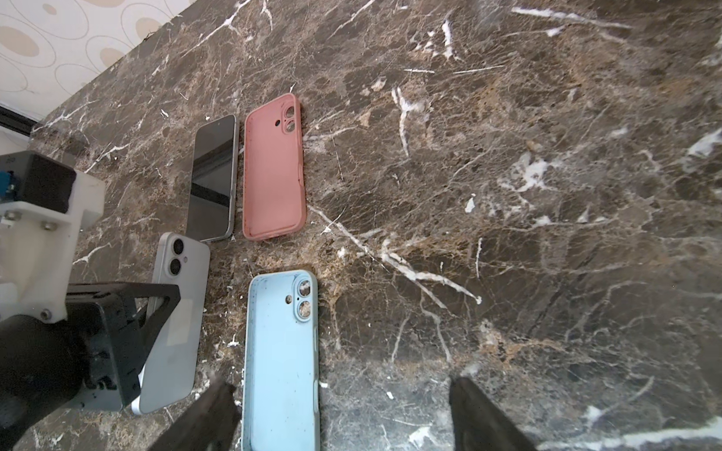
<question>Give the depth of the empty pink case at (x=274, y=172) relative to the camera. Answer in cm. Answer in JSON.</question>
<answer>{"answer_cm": 31}</answer>
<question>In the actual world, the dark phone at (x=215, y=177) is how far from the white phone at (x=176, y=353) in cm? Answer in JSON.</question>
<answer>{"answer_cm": 18}</answer>
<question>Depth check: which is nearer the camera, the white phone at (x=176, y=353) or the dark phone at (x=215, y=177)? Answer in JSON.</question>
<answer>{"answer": "white phone"}</answer>
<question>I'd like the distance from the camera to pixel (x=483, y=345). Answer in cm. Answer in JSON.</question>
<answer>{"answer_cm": 21}</answer>
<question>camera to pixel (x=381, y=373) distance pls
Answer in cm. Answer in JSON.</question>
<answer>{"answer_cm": 23}</answer>
